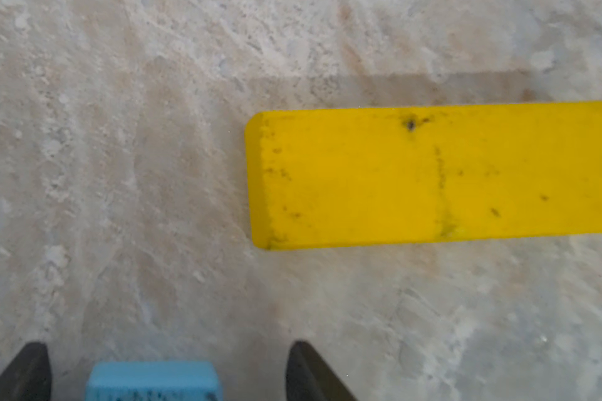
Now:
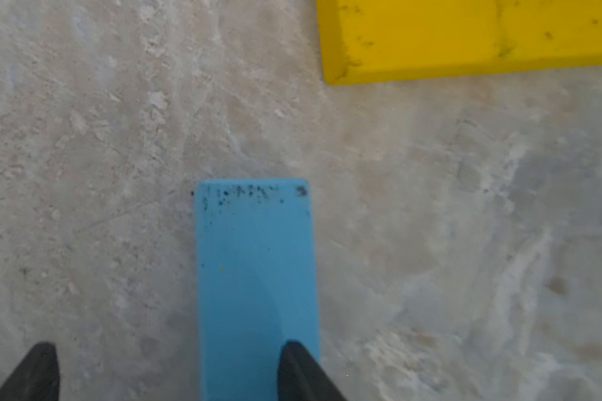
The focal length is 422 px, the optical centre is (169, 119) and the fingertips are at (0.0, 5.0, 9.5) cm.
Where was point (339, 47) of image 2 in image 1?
[263, 217]
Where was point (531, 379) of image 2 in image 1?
out of view
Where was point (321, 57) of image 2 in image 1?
[248, 211]
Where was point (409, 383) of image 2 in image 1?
out of view
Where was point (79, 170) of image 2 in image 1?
out of view
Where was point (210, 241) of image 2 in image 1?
out of view
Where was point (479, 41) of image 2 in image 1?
[419, 215]
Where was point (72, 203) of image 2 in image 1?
out of view
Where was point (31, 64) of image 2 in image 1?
out of view
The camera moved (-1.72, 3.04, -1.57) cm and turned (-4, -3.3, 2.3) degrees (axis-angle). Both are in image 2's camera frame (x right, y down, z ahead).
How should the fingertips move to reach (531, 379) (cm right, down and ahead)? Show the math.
Same point in image 1: out of view, so can't triangulate
Estimated depth ≈ 11.2 cm
Right of the camera ≈ 9.6 cm
Down from the camera ≈ 6.5 cm
From the fingertips = (right, down, depth) - fingertips = (9.6, 6.5, 11.2) - (0.0, 5.0, 9.5) = (9.6, 1.5, 1.7) cm
Would closing now pinch that exact spot? no
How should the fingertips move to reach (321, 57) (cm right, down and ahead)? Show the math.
Same point in image 1: (248, 211)
Lens distortion: small, but non-square pixels can throw off triangulation
Estimated depth ≈ 12.4 cm
Right of the camera = (x - centre x) × depth / focal length = (321 - 169) × 12.4 / 422 = 4.5 cm
Down from the camera = (y - centre y) × depth / focal length = (57 - 119) × 12.4 / 422 = -1.8 cm
From the fingertips = (right, down, depth) - fingertips = (4.5, -1.8, 12.4) - (0.0, 5.0, 9.5) = (4.5, -6.8, 2.9) cm
Would closing now pinch that exact spot? no
